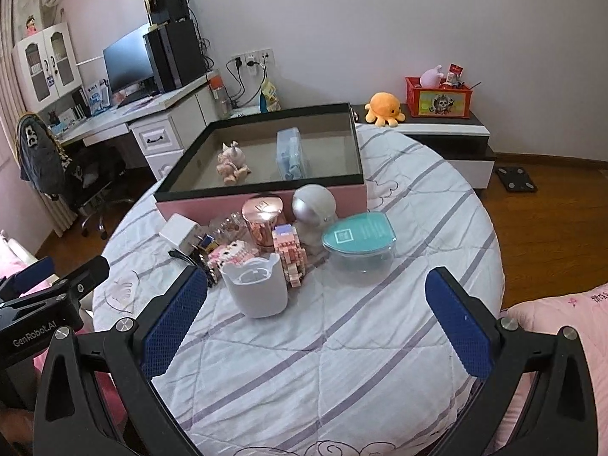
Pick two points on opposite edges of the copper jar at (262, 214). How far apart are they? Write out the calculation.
Actual size ~ 5.7 cm
Opposite edges: (260, 197), (268, 247)
Size in pixels = sqrt((268 - 260)**2 + (247 - 197)**2) = 51 px
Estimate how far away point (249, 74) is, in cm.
137.3
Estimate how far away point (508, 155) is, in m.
1.412
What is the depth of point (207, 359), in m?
0.185
